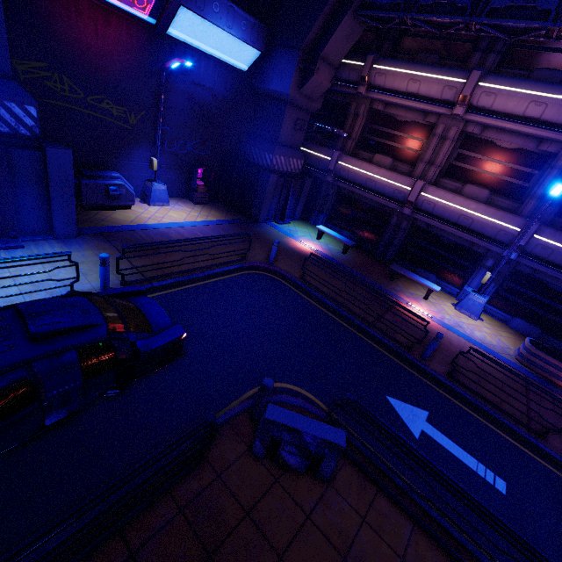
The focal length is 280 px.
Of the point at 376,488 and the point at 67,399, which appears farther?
the point at 376,488

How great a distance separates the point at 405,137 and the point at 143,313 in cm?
1576

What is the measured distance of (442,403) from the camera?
796 centimetres

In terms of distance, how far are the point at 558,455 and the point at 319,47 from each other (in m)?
17.2

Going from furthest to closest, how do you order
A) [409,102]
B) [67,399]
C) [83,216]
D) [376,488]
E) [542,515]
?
[409,102], [83,216], [542,515], [376,488], [67,399]

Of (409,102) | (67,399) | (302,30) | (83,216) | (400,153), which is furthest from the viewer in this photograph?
(400,153)

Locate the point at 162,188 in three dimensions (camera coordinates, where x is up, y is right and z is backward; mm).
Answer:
(4538, -5829, -13766)

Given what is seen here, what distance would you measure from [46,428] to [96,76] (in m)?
12.4

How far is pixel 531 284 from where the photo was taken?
42.9 ft

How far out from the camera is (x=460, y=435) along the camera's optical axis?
7.16 metres

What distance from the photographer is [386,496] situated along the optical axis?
16.8 ft

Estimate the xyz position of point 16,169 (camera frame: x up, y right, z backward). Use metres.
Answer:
(3.04, -7.19, -7.63)

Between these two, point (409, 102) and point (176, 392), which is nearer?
point (176, 392)

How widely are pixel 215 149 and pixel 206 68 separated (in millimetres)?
3750

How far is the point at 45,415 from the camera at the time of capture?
4133mm

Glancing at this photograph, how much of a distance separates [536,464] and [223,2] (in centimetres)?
1882

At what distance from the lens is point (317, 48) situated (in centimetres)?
1307

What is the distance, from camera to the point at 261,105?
15383 millimetres

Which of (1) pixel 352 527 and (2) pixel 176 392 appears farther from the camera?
(2) pixel 176 392

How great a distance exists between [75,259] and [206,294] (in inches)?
156

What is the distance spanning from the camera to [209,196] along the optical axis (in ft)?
57.1

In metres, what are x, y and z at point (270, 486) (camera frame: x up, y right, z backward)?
(-3.45, -0.17, -4.73)

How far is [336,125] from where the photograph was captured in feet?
56.8
